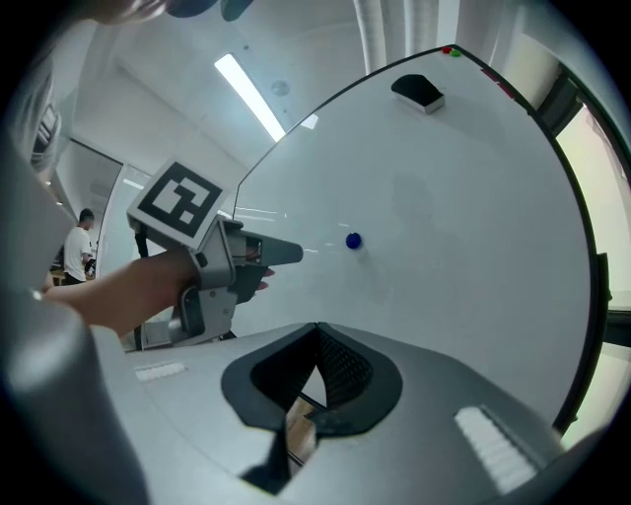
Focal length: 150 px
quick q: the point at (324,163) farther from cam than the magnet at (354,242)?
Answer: Yes.
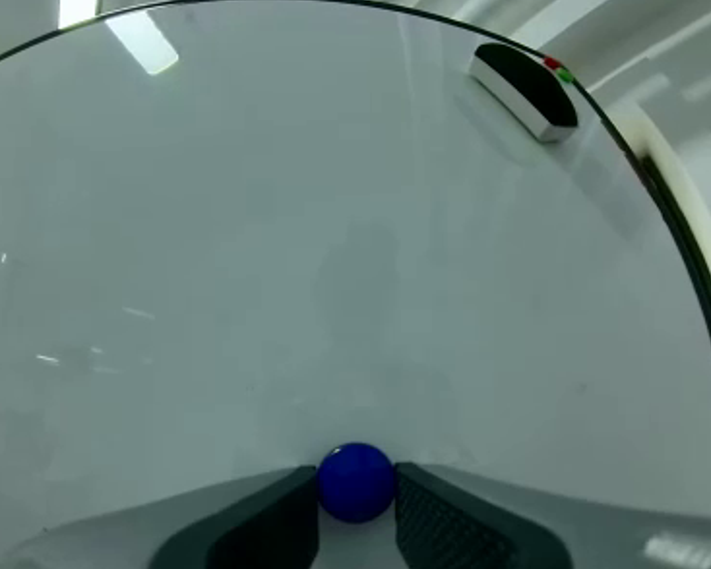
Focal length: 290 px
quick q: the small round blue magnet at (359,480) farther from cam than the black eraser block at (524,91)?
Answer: No.
